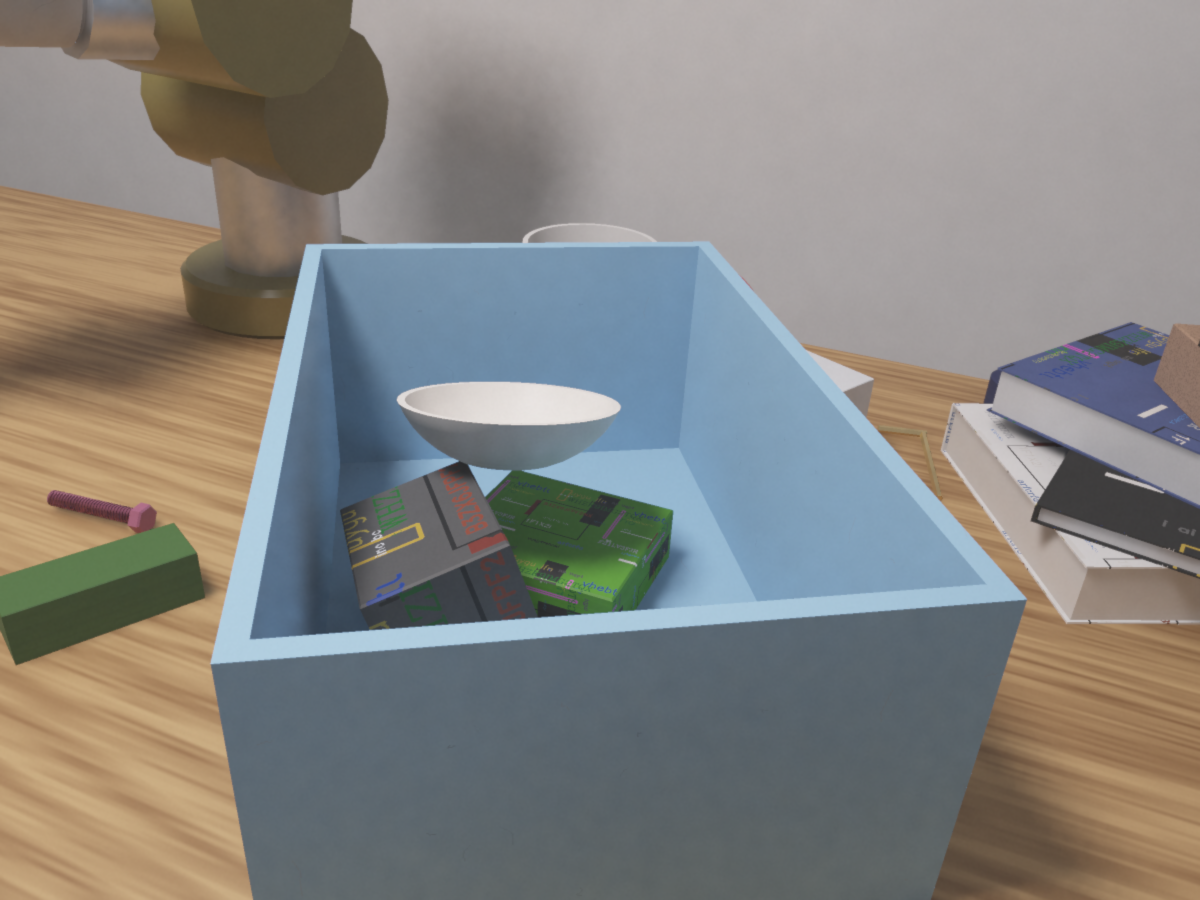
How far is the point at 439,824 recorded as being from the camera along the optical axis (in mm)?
259

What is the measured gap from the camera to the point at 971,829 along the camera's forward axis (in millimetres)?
343

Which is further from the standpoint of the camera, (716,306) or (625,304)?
(625,304)

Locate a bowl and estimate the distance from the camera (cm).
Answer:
(508,408), 44.5 cm

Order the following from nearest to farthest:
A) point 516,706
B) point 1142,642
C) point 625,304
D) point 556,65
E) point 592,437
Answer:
1. point 516,706
2. point 592,437
3. point 1142,642
4. point 625,304
5. point 556,65

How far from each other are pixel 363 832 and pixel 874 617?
14.1cm

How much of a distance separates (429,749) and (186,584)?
221 millimetres

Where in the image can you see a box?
[433, 555]

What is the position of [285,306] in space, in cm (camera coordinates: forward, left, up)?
(66.1, 20.8, 9.5)

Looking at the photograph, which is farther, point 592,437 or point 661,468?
point 661,468

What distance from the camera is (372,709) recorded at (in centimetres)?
23.6

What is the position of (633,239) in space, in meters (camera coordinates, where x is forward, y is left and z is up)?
(0.629, -0.021, 0.132)

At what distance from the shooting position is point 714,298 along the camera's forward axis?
19.11 inches

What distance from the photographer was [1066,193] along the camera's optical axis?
0.84 metres

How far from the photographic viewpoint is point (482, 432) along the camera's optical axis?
36.7cm

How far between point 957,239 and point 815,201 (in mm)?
130

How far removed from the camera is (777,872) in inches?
11.60

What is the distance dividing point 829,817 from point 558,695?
9.8cm

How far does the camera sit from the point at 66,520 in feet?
1.56
